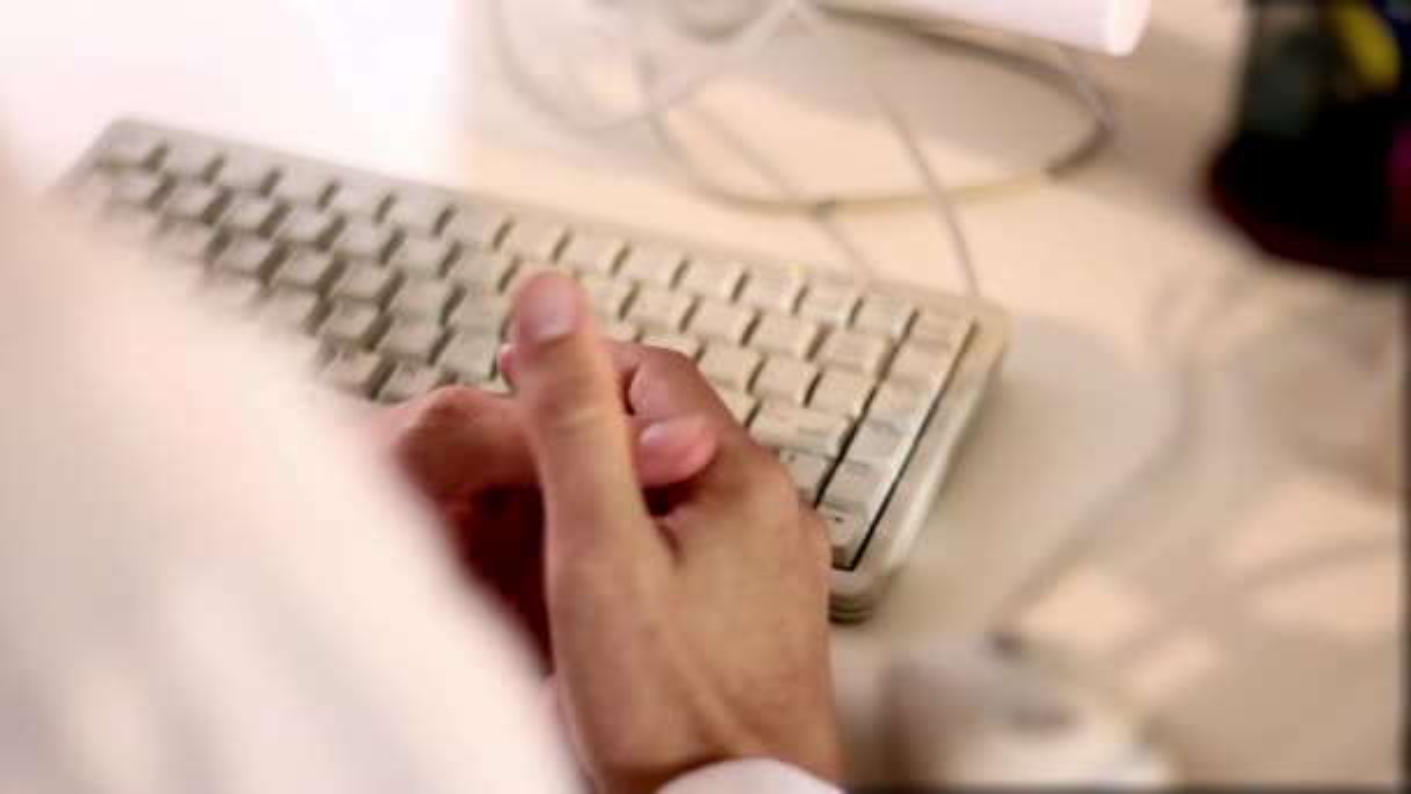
Operator: Give the depth of the keyboard seen at (x=467, y=268) relative to the camera. Reply in plain English.
Robot: From the viewpoint of this photo, the keyboard seen at (x=467, y=268) is 0.766 m away.
Operator: Give the depth of the keyboard key seen at (x=799, y=430) relative to the camera. Reply in plain English.
Robot: From the viewpoint of this photo, the keyboard key seen at (x=799, y=430) is 0.706 m away.
Operator: Give the depth of the surface at (x=562, y=156) relative to the camera. Reply in plain English.
Robot: From the viewpoint of this photo, the surface at (x=562, y=156) is 0.865 m away.
Operator: Give the depth of the surface at (x=906, y=189) relative to the camera. Reply in plain English.
Robot: From the viewpoint of this photo, the surface at (x=906, y=189) is 0.838 m away.
Operator: Give the depth of the surface at (x=604, y=567) relative to the camera. Reply in plain English.
Robot: From the viewpoint of this photo, the surface at (x=604, y=567) is 0.591 m away.
Operator: Give the depth of the surface at (x=537, y=254) relative to the camera. Reply in plain English.
Robot: From the viewpoint of this photo, the surface at (x=537, y=254) is 0.771 m away.
